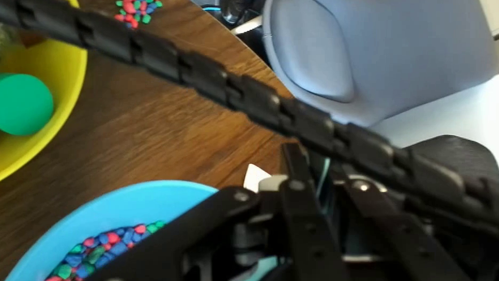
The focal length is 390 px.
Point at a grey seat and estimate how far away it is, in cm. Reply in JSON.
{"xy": [371, 54], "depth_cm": 156.4}
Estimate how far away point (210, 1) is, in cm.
144.0
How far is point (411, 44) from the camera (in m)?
1.472
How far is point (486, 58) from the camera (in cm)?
139.4
